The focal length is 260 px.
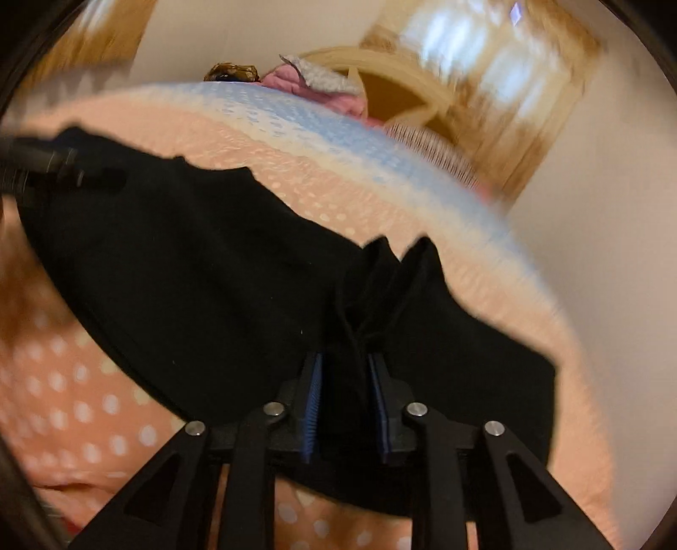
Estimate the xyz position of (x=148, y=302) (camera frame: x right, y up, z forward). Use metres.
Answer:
(-0.118, -0.007, 0.128)

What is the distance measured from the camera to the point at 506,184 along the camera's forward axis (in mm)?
1437

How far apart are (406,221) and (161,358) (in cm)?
34.5

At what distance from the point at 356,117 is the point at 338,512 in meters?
1.547

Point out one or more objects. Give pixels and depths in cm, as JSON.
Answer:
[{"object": "pants", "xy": [212, 271], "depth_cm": 15.6}]

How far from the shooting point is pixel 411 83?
4.089ft

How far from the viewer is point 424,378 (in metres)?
0.146

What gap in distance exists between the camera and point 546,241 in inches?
61.44

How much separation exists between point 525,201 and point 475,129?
0.640 metres

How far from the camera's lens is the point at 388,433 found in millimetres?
66

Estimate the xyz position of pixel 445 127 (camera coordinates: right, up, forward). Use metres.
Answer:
(0.685, 1.066, 1.361)

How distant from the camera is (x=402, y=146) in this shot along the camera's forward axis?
107.5 centimetres

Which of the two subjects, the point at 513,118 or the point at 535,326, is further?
the point at 513,118

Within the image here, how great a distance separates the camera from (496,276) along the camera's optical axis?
40.3cm

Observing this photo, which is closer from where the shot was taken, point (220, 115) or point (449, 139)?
point (220, 115)

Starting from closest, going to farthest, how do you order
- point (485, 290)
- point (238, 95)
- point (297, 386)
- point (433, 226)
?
point (297, 386) → point (485, 290) → point (433, 226) → point (238, 95)

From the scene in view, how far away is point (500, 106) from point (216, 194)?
1.893 meters

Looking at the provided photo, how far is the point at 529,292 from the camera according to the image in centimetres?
44.8
